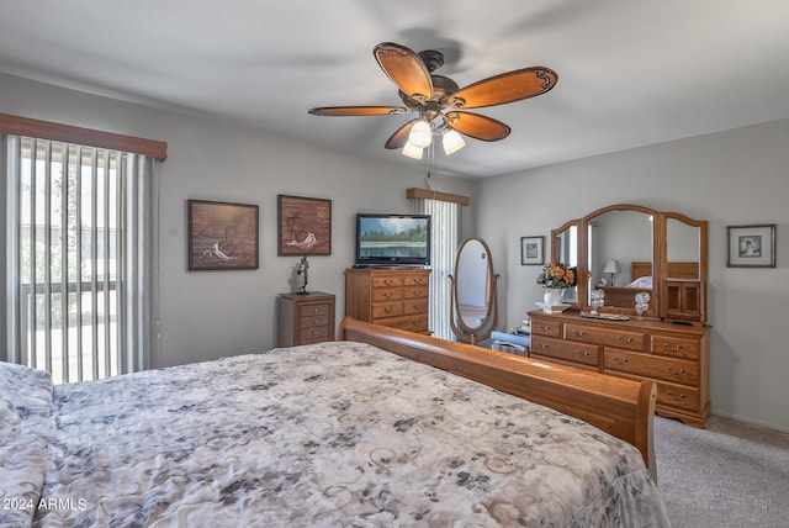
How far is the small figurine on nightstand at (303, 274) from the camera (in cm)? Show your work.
Endpoints: (303, 255), (301, 294)
Real span ≈ 37.3 cm
Span in pixels = √((303 − 301)² + (294 − 255)²) = 39 px
Focal length ≈ 370 px
Distance = focal length × real span / span in pixels = 370 × 37.3 / 39 = 353.9 cm
